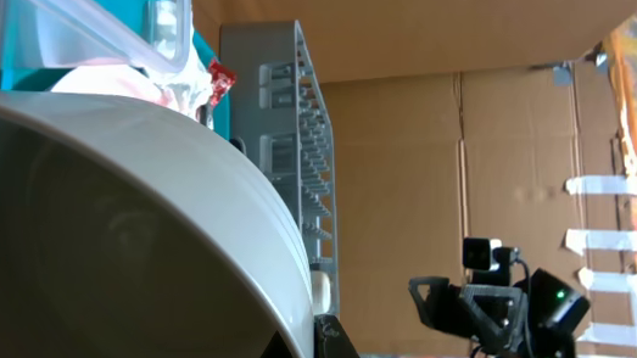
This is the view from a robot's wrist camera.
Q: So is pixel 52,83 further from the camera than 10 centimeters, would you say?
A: yes
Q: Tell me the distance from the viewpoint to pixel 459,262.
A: About 108.1 centimeters from the camera.
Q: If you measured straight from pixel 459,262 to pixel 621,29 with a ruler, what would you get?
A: Close to 77.3 centimeters.
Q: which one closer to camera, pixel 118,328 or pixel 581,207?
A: Pixel 118,328 is the nearer one.
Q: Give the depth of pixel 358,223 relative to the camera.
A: 113.9 centimeters or so.
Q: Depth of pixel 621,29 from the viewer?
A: Depth: 109.6 centimeters.
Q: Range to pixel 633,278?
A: About 101.5 centimeters from the camera.
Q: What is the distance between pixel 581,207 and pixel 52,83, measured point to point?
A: ~120.3 centimeters
